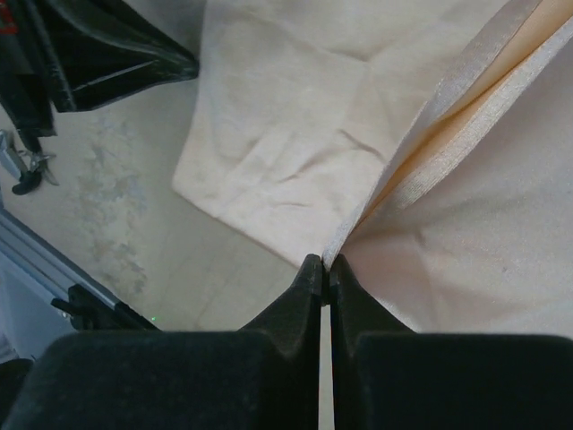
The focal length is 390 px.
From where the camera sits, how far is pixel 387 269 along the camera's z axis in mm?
224

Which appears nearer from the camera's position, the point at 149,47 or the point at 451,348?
the point at 451,348

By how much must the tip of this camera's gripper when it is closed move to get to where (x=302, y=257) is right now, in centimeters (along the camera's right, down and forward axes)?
(-0.4, 1.3, 13.2)

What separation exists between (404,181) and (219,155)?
0.481 ft

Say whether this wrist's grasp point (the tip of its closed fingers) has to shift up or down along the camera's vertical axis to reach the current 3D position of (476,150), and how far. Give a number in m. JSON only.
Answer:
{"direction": "up", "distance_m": 0.050}

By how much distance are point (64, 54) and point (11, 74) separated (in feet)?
0.109

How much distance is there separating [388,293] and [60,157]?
0.356m

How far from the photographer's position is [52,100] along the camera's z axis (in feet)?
0.749

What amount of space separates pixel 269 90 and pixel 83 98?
0.353 feet

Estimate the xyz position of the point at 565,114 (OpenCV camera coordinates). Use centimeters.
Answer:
(12.5, -4.6, 16.1)

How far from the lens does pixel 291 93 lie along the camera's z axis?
0.790 ft

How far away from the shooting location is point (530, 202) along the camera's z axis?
178 millimetres

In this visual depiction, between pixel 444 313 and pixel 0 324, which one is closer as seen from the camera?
pixel 444 313

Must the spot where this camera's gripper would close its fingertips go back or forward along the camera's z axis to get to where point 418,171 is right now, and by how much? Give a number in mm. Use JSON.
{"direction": "forward", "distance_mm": 43}

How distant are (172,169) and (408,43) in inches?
8.24

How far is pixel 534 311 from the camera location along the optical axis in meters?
0.191

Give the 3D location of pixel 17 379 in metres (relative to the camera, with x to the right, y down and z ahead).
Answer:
(-0.235, 0.145, 0.366)

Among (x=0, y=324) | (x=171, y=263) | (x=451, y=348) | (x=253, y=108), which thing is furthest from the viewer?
(x=0, y=324)

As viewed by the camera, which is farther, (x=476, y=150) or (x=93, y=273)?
(x=93, y=273)

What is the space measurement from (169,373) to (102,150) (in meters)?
0.377

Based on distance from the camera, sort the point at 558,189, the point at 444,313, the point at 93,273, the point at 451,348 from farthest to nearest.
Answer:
the point at 93,273 → the point at 444,313 → the point at 558,189 → the point at 451,348

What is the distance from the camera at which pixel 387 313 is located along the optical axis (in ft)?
0.282

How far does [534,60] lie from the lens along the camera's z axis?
0.518 feet

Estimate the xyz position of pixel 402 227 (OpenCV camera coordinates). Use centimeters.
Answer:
(6.6, 0.7, 21.5)

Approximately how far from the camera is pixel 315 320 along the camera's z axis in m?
0.084

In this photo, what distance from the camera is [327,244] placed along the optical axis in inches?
10.29

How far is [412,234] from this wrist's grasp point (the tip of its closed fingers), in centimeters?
8.7
